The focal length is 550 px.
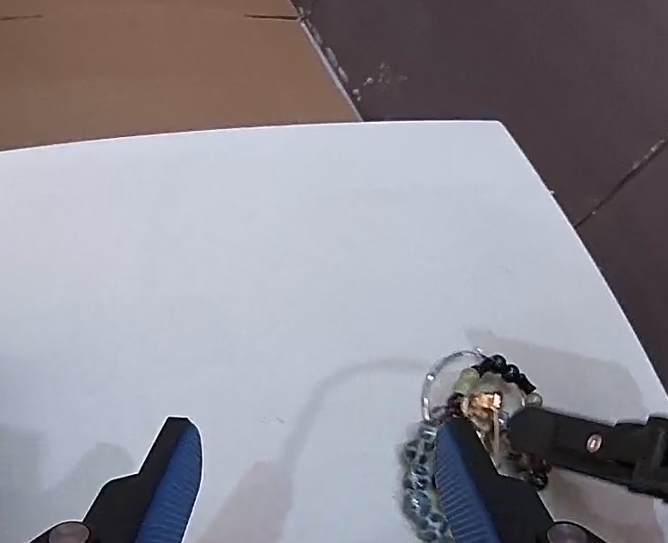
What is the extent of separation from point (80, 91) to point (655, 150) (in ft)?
2.76

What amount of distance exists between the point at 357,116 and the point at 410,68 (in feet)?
0.54

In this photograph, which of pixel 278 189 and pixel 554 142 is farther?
pixel 554 142

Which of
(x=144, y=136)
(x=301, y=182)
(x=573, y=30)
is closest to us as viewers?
(x=144, y=136)

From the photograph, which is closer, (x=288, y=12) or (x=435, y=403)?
(x=435, y=403)

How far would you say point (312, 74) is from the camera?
3.431ft

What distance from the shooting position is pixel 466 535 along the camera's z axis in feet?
0.28

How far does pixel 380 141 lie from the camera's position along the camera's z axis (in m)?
0.28

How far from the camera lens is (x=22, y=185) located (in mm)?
187

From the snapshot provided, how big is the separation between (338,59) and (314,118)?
7.39 inches

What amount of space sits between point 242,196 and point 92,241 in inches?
2.60

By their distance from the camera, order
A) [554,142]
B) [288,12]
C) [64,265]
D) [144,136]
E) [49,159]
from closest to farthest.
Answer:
[64,265], [49,159], [144,136], [554,142], [288,12]

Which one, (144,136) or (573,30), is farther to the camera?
(573,30)

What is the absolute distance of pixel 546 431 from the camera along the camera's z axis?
0.581ft

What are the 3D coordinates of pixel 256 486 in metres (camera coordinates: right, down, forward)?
(-0.025, 0.069, 0.166)

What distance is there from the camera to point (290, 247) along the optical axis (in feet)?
0.73

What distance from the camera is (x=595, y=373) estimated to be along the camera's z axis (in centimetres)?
25.5

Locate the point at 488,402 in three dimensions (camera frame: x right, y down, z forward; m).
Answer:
(0.061, 0.051, 0.206)

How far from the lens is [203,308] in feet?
0.63

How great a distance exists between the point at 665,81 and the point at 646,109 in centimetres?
4.4

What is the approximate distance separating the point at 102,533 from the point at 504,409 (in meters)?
0.17

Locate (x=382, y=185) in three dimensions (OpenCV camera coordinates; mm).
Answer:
(24, -41, 263)

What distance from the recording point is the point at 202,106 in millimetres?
886
